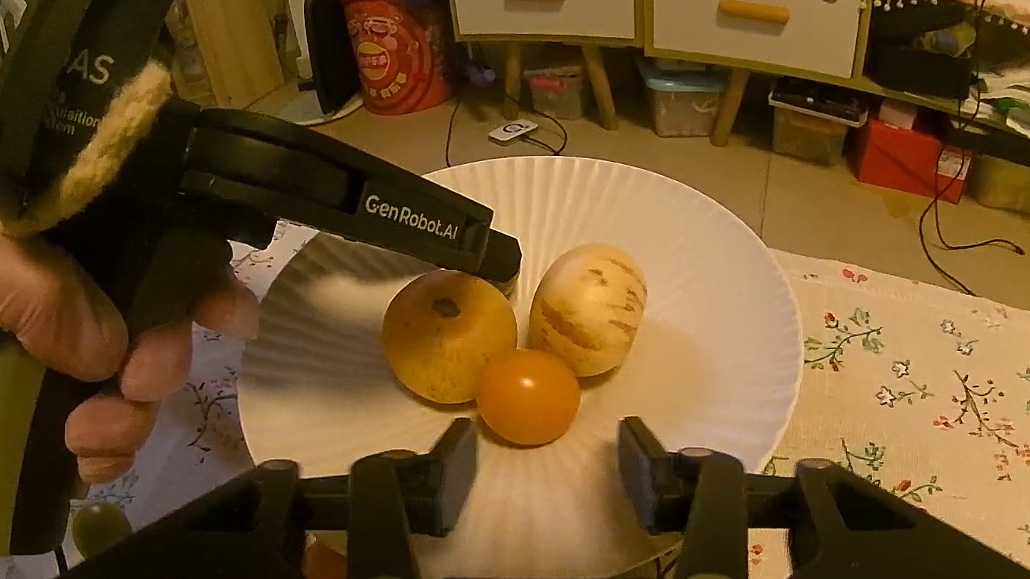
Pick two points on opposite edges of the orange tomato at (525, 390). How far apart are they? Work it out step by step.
Real size: about 3.4 cm
Endpoints: (506, 353), (552, 442)
Apparent size = sqrt((552 - 506)^2 + (442 - 353)^2) = 100 px
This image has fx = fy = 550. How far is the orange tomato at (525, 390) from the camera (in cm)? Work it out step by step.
Depth = focal length * real size / apparent size = 550 * 3.4 / 100 = 18.7 cm
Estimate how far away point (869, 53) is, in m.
0.748
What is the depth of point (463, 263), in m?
0.134
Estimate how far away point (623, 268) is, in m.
0.193
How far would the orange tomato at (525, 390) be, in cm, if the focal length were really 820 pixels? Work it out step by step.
Depth = focal length * real size / apparent size = 820 * 3.4 / 100 = 27.9 cm
